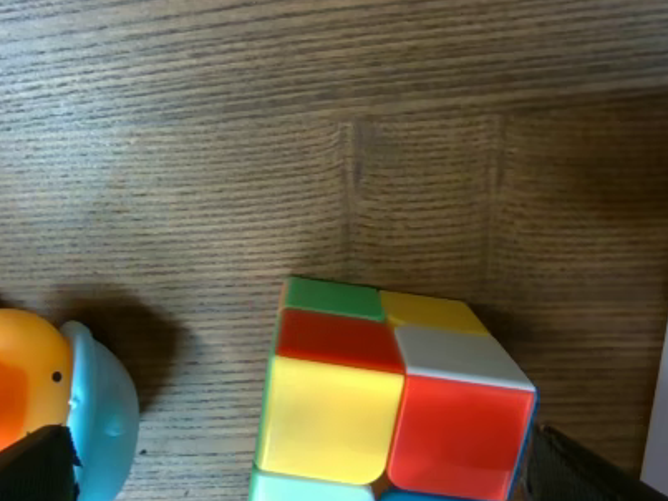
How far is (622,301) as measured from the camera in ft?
0.489

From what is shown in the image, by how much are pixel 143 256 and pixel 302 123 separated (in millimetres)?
56

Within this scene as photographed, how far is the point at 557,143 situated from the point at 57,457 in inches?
5.14

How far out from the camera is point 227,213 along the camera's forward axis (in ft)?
0.468

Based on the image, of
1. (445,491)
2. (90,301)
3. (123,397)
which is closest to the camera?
(445,491)

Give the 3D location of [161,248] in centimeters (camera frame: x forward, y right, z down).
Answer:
(14.5, -4.7, -0.1)

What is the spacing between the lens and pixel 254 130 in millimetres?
138

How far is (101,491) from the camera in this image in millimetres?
122

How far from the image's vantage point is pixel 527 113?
0.137 metres

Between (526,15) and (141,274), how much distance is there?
11.8cm

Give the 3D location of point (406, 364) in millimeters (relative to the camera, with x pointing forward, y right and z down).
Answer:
(102, 14, 21)

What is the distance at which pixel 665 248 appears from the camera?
146mm

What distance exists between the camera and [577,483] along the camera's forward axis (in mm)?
79

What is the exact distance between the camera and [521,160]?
0.460 ft

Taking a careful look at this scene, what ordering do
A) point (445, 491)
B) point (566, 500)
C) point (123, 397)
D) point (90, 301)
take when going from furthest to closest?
point (90, 301)
point (123, 397)
point (445, 491)
point (566, 500)

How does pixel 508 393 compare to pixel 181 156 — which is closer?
pixel 508 393

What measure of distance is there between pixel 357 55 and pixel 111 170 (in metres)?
0.070

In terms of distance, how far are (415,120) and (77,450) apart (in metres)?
0.111

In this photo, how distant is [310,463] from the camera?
103mm

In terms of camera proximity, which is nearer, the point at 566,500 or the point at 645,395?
the point at 566,500

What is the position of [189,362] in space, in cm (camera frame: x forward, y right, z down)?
(15.3, -4.2, 3.2)
